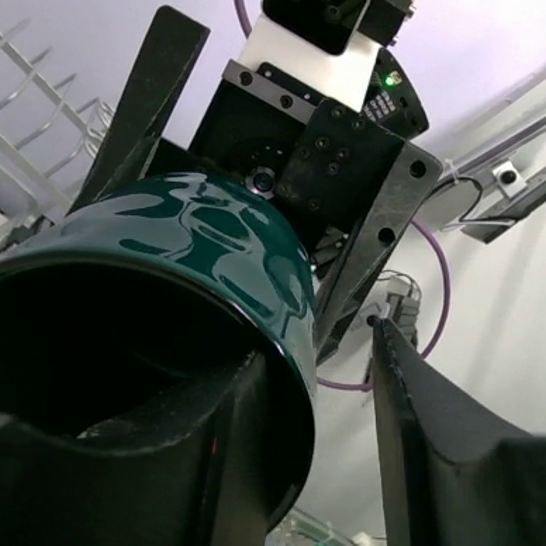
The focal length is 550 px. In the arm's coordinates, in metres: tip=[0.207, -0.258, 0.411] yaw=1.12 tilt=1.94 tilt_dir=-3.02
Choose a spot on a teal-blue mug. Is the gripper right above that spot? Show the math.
Teal-blue mug: at (176, 275)
Going straight down, the gripper lands at: (315, 335)
Gap right in the picture ~ -0.036 m
Gap up in the picture ~ -0.036 m, after correcting for the viewing angle (in raw pixels, the point is above the landing spot)
Picture right, in the arm's axes = (cos(yaw), sin(yaw)) = (cos(1.12), sin(1.12)) = (0.436, 0.900)
Picture up, in the arm's axes = (-sin(yaw), cos(yaw)) = (-0.900, 0.436)
Move = gap right * picture right + gap up * picture up = -0.036 * (0.436, 0.900) + (-0.036) * (-0.900, 0.436) = (0.017, -0.048) m
Goal = tip + move = (0.207, -0.258) + (0.017, -0.048) = (0.224, -0.306) m
Distance to move = sqrt(0.017**2 + (-0.048)**2) = 0.051 m
Lined up (within 0.02 m)? 0.051 >= 0.02, so no
